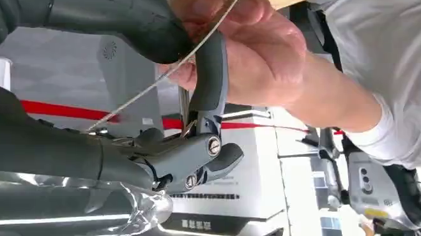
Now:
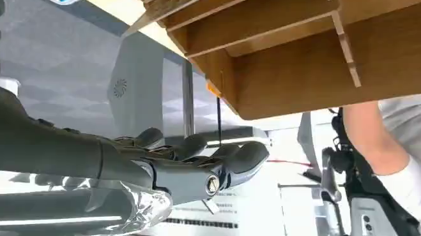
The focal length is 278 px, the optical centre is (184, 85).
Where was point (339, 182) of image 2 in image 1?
[336, 140]
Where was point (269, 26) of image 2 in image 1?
out of view
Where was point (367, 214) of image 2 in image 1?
[364, 167]
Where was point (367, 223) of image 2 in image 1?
[364, 175]
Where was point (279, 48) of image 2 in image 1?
out of view
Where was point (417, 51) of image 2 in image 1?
out of view
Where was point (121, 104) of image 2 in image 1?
[111, 68]
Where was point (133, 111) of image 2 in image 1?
[124, 72]
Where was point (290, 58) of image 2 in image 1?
out of view
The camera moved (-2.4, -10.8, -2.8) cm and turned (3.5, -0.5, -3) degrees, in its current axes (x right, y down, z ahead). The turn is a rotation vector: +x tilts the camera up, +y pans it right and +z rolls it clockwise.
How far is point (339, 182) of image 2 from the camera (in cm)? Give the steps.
Match in image 1: (336, 140)
Lens distortion: small
Without the rotation = (336, 140) rotated by (-3.5, 0.5, 3) degrees = (338, 166)
Shift in y = 166 - 182 = -16 px
Pixels from centre = 166 - 85 = 81 px
Depth = (focal length · move down - pixels from centre · move ahead) / shift = (278 · (-10.8) - 81 · (-2.8)) / (-16) = (-3002.4 - (-226.8)) / (-16) = -2775.6 / (-16) = 173.5 cm
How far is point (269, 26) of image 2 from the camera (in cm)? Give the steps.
Match in image 1: out of view, so can't triangulate
Estimated depth ≈ 16.3 cm
